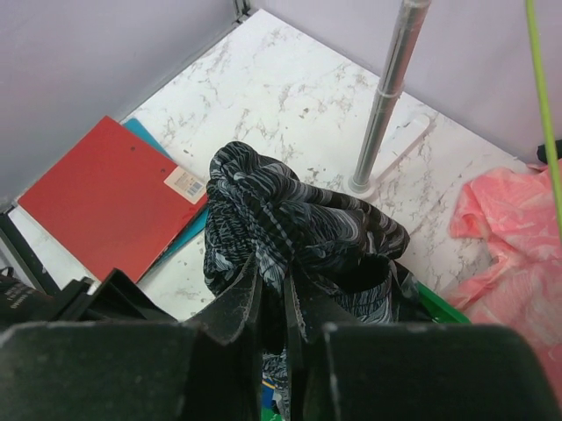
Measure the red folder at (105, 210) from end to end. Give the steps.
Actual size ~ 23.1 cm
Edges: (69, 250), (159, 153)
Size in pixels = sqrt((159 - 69)**2 + (250 - 153)**2) = 132 px
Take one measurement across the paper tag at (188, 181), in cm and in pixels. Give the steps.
Actual size ~ 4.1 cm
Edges: (179, 193), (193, 175)
Size in pixels = sqrt((193 - 179)**2 + (193 - 175)**2) = 23 px
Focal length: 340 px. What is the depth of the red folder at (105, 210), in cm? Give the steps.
Depth = focal length * actual size / size in pixels = 340 * 23.1 / 132 = 59.5 cm
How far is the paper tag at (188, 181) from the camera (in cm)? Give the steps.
Depth = focal length * actual size / size in pixels = 340 * 4.1 / 23 = 60.6 cm
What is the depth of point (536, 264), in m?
0.396
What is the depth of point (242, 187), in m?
0.129
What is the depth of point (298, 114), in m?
0.675
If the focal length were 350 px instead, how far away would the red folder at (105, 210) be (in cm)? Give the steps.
Depth = focal length * actual size / size in pixels = 350 * 23.1 / 132 = 61.3 cm
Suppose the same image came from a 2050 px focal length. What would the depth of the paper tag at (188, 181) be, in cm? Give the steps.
Depth = focal length * actual size / size in pixels = 2050 * 4.1 / 23 = 365.4 cm
